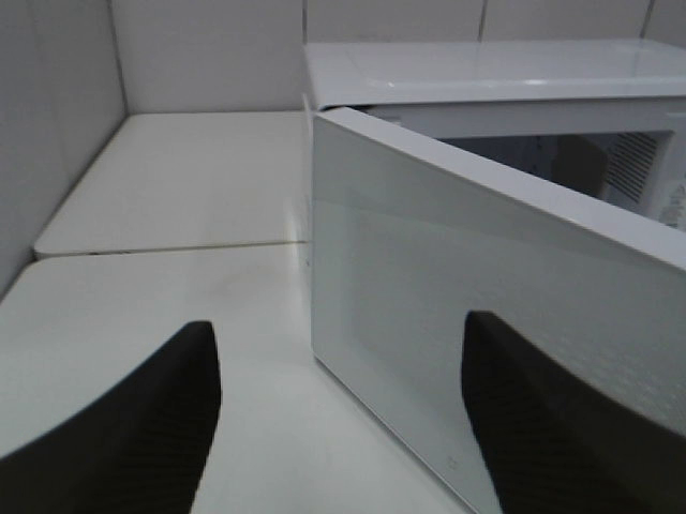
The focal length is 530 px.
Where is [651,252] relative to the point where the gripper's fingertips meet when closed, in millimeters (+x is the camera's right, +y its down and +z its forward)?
(124, -24, 93)

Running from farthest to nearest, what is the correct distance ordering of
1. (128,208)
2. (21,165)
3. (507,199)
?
(128,208), (21,165), (507,199)

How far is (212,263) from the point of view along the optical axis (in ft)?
2.221

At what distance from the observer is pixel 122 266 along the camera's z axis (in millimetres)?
683

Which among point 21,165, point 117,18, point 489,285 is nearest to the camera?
point 489,285

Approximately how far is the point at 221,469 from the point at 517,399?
0.388 metres

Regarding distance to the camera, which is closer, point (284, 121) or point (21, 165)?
point (21, 165)

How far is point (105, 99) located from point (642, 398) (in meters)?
0.961

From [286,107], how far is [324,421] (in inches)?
29.99

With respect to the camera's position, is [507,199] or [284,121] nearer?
[507,199]

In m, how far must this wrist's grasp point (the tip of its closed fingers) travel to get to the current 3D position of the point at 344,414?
0.365

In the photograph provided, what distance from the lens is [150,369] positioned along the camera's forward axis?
94 millimetres

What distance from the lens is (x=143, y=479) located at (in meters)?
0.079

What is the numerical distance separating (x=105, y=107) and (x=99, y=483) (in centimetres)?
100.7

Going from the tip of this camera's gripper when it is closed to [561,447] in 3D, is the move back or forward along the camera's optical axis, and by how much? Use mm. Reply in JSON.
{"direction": "back", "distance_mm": 46}

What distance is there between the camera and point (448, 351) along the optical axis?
343 mm

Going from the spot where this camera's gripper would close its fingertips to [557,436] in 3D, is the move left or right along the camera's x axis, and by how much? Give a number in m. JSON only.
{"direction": "right", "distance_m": 0.031}

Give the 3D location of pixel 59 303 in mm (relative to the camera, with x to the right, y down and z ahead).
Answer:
(-327, 81, 620)

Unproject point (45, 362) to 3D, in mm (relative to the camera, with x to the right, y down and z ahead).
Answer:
(-298, 130, 539)

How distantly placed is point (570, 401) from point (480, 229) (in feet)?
0.667

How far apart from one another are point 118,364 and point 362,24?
73.4 centimetres

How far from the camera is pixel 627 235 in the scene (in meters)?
0.225

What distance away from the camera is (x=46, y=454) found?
0.071 metres

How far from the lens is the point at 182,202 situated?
0.792 meters

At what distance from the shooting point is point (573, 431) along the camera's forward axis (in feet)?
0.240

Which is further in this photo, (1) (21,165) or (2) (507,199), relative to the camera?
(1) (21,165)

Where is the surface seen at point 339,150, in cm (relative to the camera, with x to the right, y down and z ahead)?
(-0.1, -5.4, 34.5)
